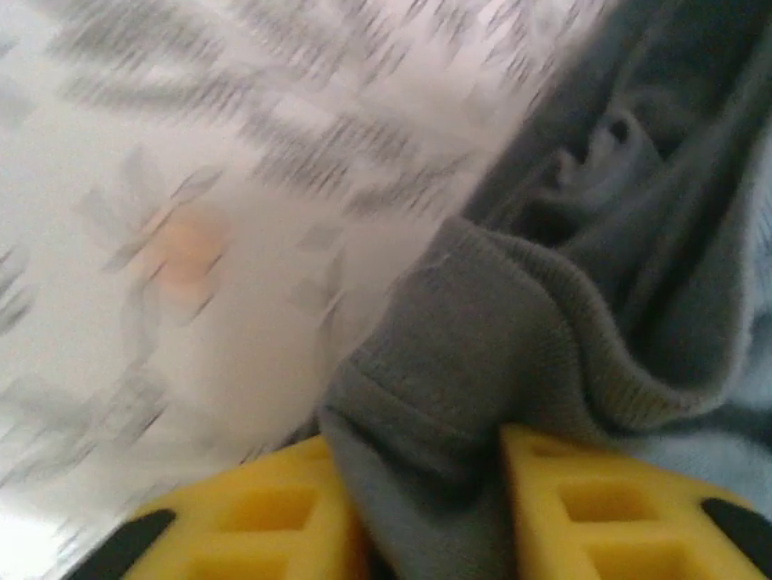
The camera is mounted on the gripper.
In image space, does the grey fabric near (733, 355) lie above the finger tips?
Yes.

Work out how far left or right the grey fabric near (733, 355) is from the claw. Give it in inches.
Estimate: 1.7 in right.

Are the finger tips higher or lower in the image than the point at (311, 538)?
The finger tips are higher in the image.

